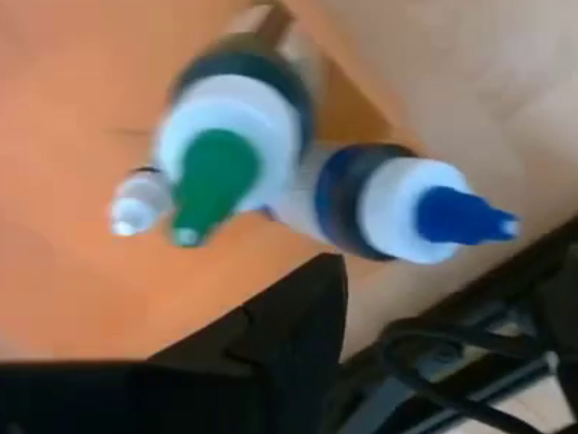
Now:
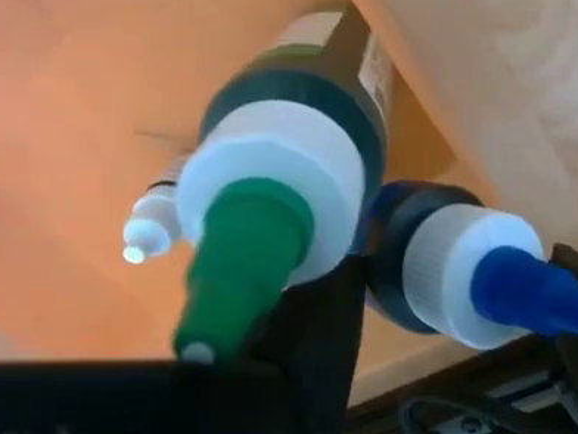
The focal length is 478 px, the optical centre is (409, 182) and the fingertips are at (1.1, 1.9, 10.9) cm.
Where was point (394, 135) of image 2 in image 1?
[332, 107]
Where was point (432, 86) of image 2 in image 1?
[359, 58]
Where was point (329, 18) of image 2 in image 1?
[260, 10]
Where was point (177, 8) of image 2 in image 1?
[130, 16]
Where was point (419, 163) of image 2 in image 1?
[361, 131]
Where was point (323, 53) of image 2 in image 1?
[256, 37]
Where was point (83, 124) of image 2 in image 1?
[59, 129]
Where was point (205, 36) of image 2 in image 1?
[158, 38]
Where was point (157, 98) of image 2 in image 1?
[122, 99]
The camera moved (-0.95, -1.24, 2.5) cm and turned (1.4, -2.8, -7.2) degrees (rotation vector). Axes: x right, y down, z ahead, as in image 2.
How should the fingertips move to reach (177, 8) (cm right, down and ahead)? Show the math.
In image 1: (130, 16)
Lens distortion: small
With the camera's turn undone = (130, 16) rotated by (-1.4, 2.8, 7.2) degrees = (184, 2)
Disparity in x = 184 - 177 = 7 px, too small to triangulate
Depth ~ 14.3 cm
Right of the camera = (x - centre x) * depth / focal length = (177 - 409) * 14.3 / 478 = -6.9 cm
Down from the camera = (y - centre y) * depth / focal length = (8 - 182) * 14.3 / 478 = -5.2 cm
From the fingertips = (right, down, depth) - fingertips = (-6.9, -5.2, 14.3) - (1.1, 1.9, 10.9) = (-8.0, -7.1, 3.4) cm
Would closing now pinch that exact spot? no
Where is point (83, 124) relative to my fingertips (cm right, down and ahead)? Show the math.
In image 1: (59, 129)
Lens distortion: small, but there's too little parallax to triangulate reliably
Depth ~ 16.3 cm
Right of the camera ~ -11.3 cm
Down from the camera ~ -2.0 cm
From the fingertips = (right, down, depth) - fingertips = (-11.3, -2.0, 16.3) - (1.1, 1.9, 10.9) = (-12.4, -3.9, 5.4) cm
Would closing now pinch that exact spot? no
